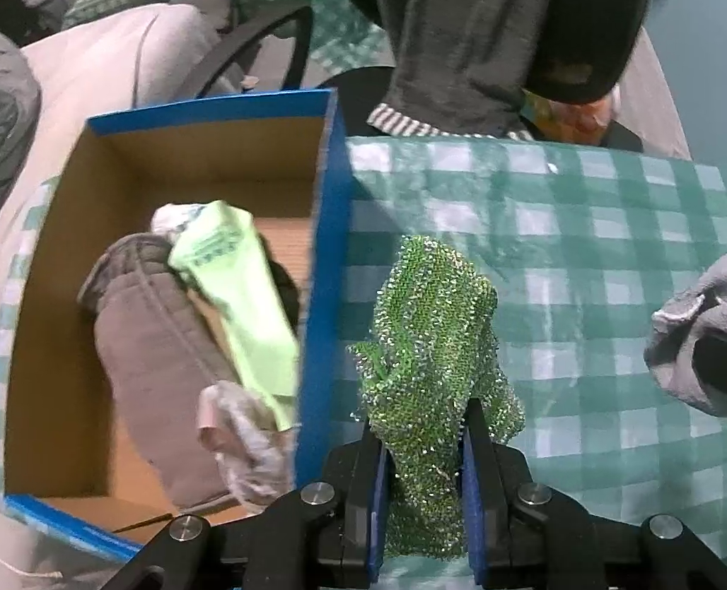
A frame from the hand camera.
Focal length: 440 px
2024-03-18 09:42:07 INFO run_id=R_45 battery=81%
Between the green-and-white checked plastic cloth at (636, 261) and the light-green cloth at (233, 295), what's the distance? In metres, please. Around 0.322 meters
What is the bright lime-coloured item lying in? An open cardboard box
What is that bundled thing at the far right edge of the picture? A crumpled grey piece of fabric
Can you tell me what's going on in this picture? A black two-fingered gripper holds a sparkly green cloth over a checked tablecloth, beside an open cardboard box with several fabric items inside.
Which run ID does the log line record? R_45
